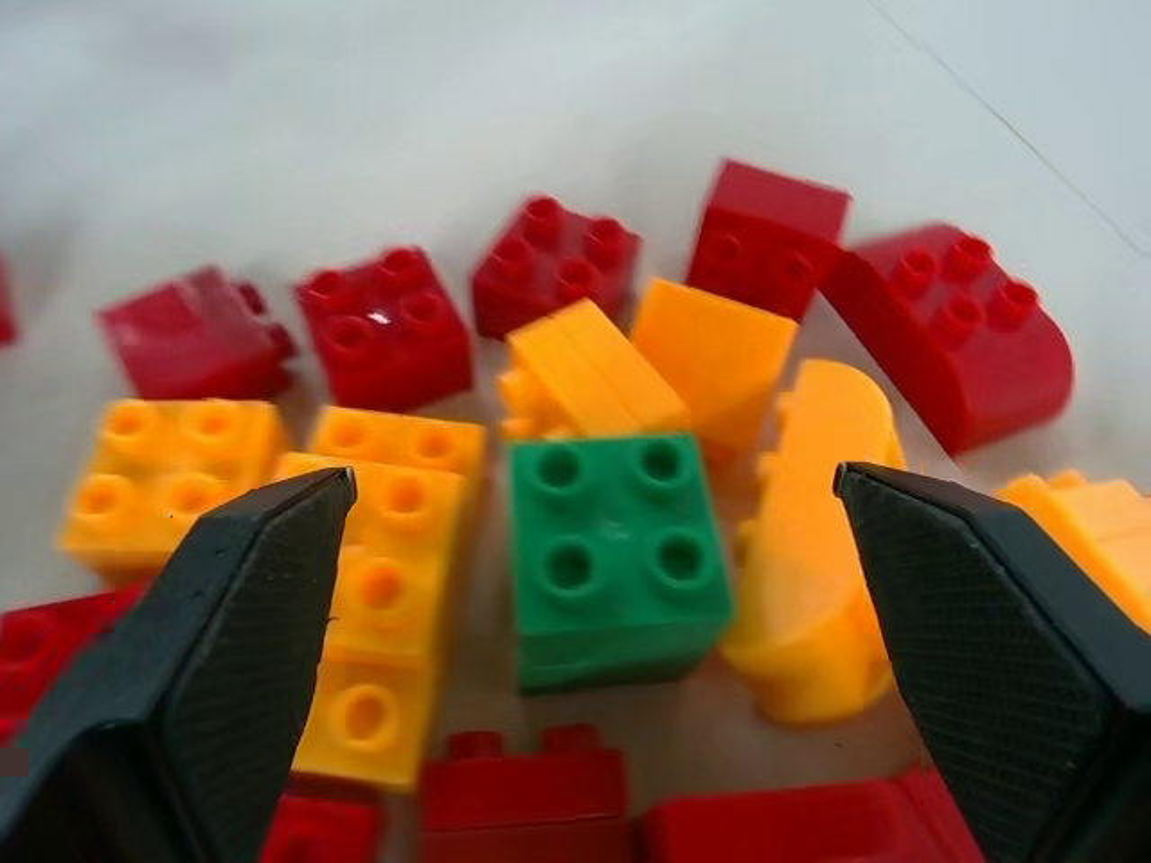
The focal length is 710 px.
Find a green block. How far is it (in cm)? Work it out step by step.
Pixel: (617, 552)
Edge pixels: (614, 440), (627, 668)
Size in the image = √((627 - 614)² + (668 - 440)²) = 228 px
Real size ≈ 3.6 cm
Depth = focal length × real size / size in the image = 710 × 3.6 / 228 = 11.2 cm
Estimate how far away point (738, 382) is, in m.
0.139
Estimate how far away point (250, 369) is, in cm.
14.7
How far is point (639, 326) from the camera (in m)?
0.147
